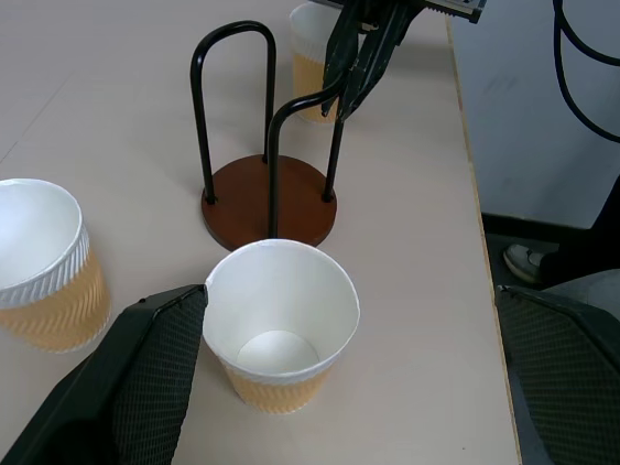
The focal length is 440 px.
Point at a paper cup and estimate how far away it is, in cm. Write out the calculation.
Position in the image: (25, 267)
Edge pixels: (30, 180), (30, 343)
Size in pixels = 343 - 180 = 163 px
Physical size ~ 9.0 cm
Depth = focal length * physical size / size in pixels = 440 * 9.0 / 163 = 24.3 cm
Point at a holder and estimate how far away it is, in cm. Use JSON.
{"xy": [256, 206], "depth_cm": 33.6}
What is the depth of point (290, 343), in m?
0.27
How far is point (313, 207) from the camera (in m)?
0.34
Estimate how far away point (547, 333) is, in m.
0.08
